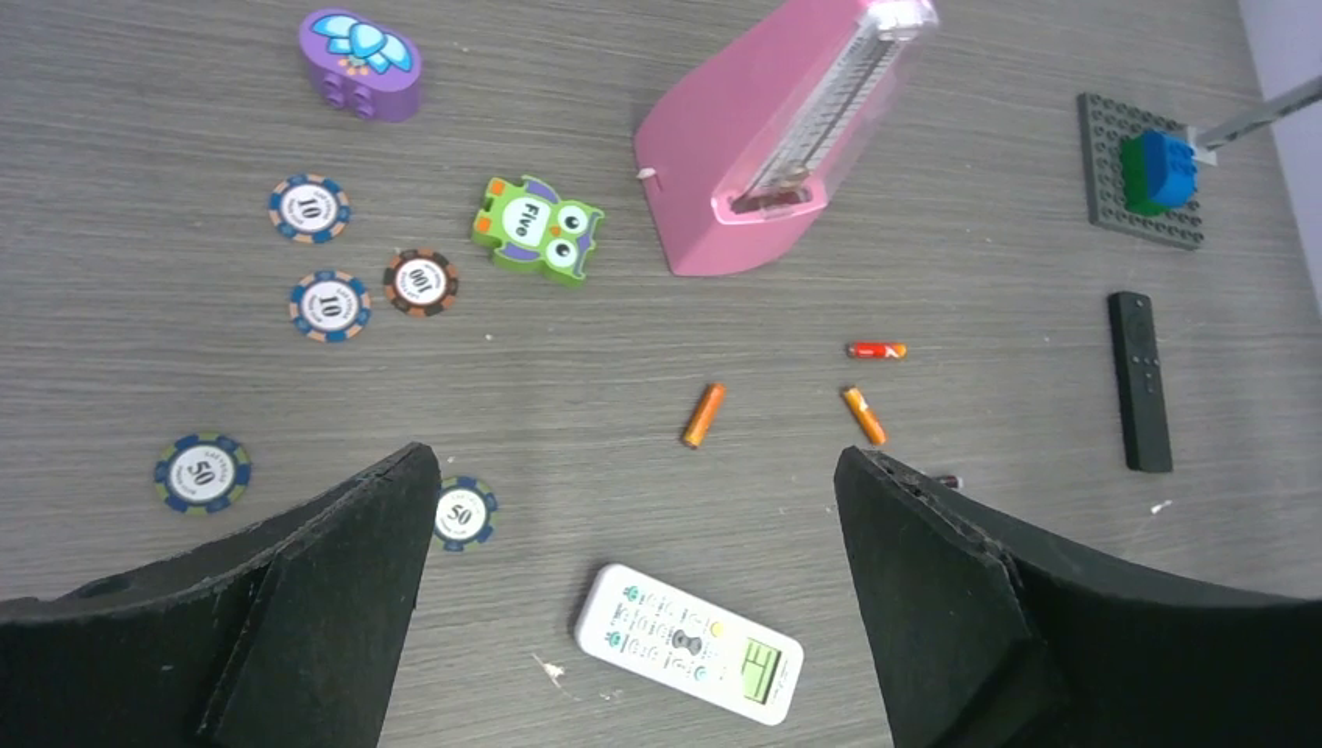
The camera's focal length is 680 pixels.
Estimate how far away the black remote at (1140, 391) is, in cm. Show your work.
Physical size ≈ 14.8 cm
Endpoints: (1129, 292), (1150, 470)
Apparent size = sqrt((1150 - 1129)^2 + (470 - 292)^2) = 179 px
Depth = focal length * physical size / apparent size = 680 * 14.8 / 179 = 56.2 cm
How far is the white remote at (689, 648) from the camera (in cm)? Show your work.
Physical size ≈ 4.7 cm
Endpoints: (673, 687), (708, 604)
Apparent size = sqrt((708 - 673)^2 + (687 - 604)^2) = 90 px
Depth = focal length * physical size / apparent size = 680 * 4.7 / 90 = 35.5 cm
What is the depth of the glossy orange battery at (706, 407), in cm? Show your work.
Physical size ≈ 4.4 cm
Endpoints: (688, 445), (719, 383)
Apparent size = sqrt((719 - 688)^2 + (445 - 383)^2) = 69 px
Depth = focal length * physical size / apparent size = 680 * 4.4 / 69 = 43.4 cm
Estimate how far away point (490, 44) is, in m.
0.427
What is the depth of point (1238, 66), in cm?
70.8
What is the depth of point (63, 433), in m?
0.314
